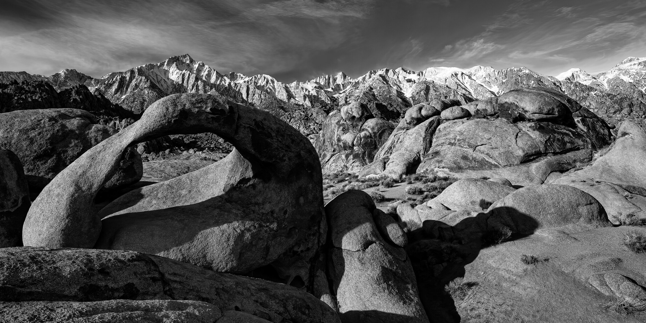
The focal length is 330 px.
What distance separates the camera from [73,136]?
30.0 ft

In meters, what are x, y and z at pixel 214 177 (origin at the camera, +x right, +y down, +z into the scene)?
(-3.09, 0.47, 9.32)

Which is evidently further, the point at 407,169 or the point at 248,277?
the point at 407,169

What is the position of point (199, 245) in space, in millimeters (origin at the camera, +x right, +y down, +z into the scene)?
(-2869, 1936, 7625)

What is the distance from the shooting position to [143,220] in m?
7.72

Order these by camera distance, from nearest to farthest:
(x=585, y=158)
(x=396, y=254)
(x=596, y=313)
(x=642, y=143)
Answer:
(x=596, y=313) < (x=396, y=254) < (x=642, y=143) < (x=585, y=158)

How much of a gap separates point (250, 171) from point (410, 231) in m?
7.63

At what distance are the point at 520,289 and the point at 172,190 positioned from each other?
9.86 metres

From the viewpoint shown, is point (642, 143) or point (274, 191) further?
point (642, 143)

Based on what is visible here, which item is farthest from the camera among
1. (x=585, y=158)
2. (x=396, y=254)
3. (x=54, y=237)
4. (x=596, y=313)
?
(x=585, y=158)

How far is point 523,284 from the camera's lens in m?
9.16

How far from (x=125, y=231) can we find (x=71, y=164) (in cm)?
191

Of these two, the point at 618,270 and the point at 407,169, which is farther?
the point at 407,169

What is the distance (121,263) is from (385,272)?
668 cm

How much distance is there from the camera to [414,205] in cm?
1755

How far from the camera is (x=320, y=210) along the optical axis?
1006cm

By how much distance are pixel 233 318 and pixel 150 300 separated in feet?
3.33

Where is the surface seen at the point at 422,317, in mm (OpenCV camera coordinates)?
(2550, 3994, 8514)

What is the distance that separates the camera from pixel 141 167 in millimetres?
9913

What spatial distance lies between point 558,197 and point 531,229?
1.68 m

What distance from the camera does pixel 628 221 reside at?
471 inches

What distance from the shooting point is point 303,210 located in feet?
31.3

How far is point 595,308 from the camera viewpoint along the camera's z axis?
26.3ft
